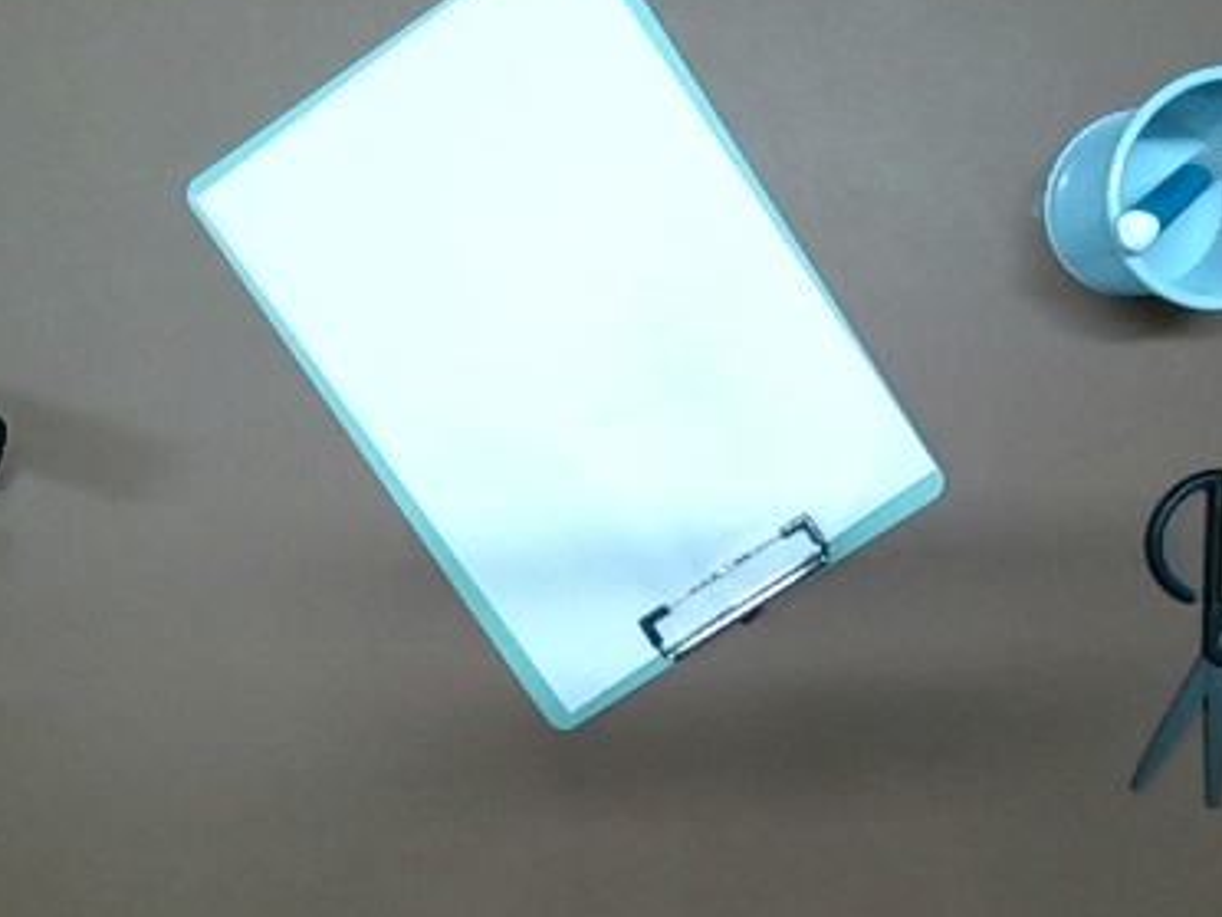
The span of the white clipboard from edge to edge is 22 centimeters.
